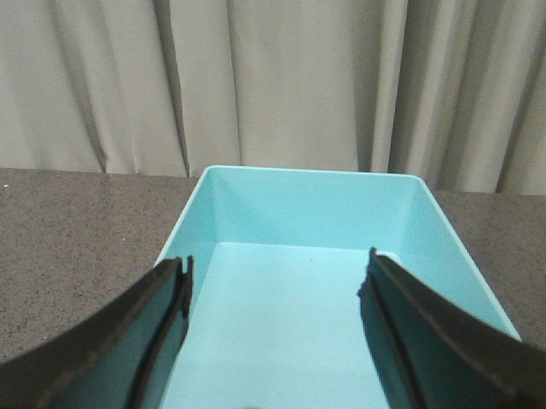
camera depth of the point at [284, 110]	63.1 centimetres
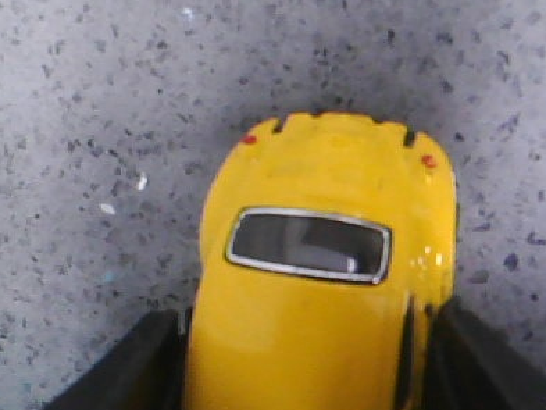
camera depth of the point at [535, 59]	12.3 centimetres
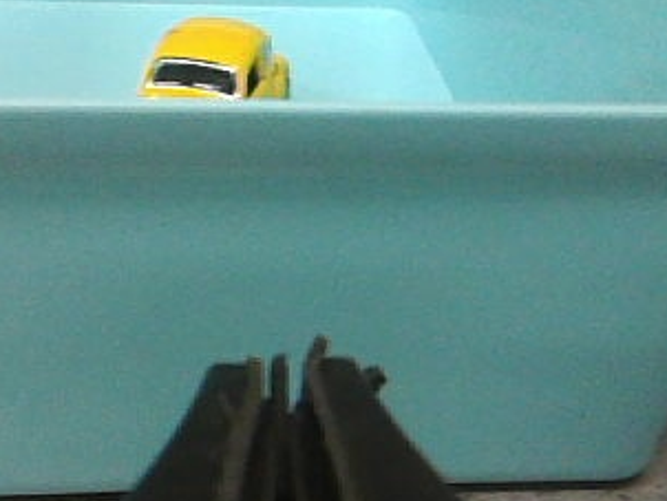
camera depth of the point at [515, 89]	35.5 centimetres
